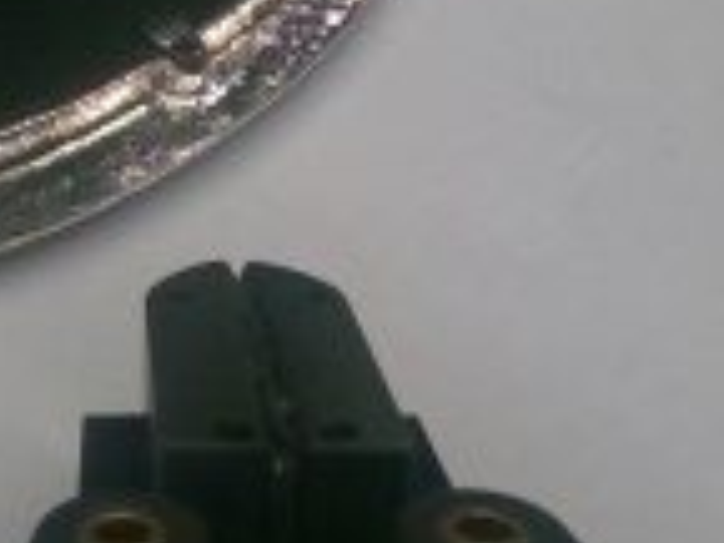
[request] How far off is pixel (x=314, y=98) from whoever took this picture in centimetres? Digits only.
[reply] 16.7
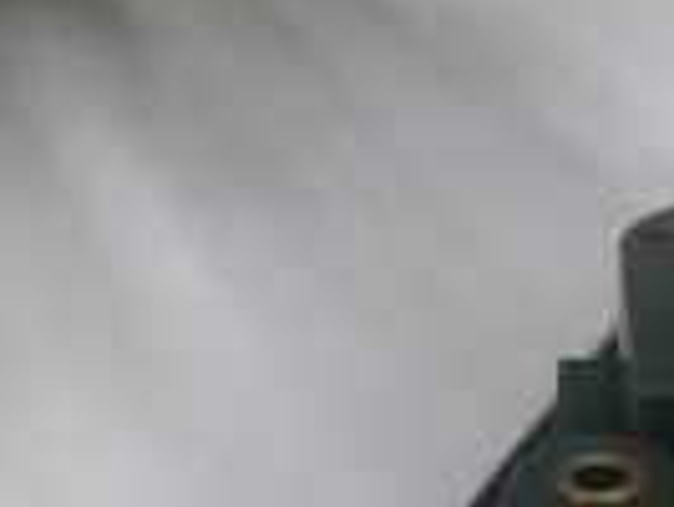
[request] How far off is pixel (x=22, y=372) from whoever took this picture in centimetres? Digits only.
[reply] 20.7
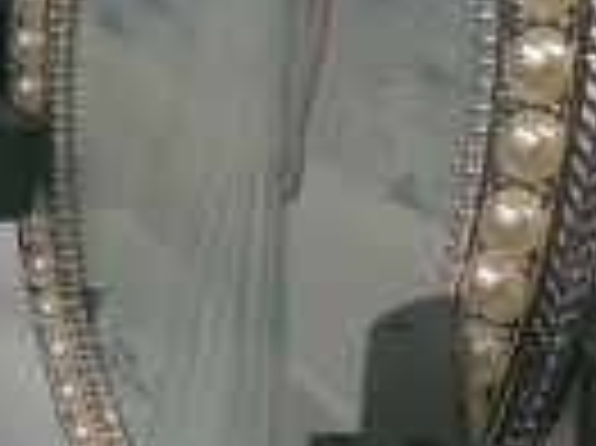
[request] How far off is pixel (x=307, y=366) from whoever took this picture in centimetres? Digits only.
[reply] 13.5
